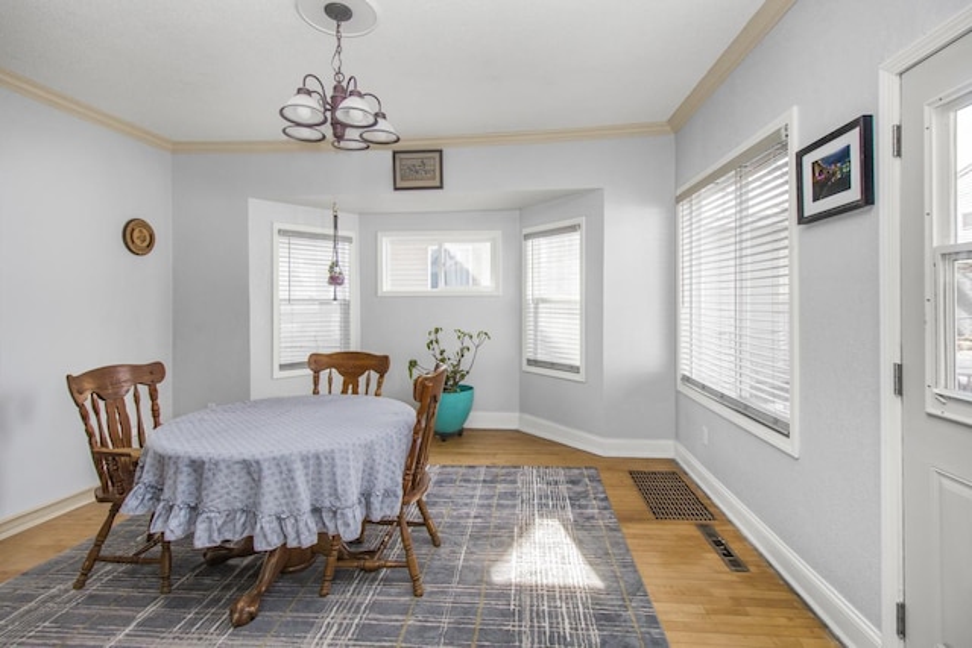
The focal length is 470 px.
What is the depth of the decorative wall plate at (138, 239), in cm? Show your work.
Opposite edges: (138, 218), (138, 256)
Actual size ≈ 29.5 cm
Size in the image = 256 - 218 = 38 px
Depth = focal length × actual size / size in the image = 470 × 29.5 / 38 = 364.9 cm
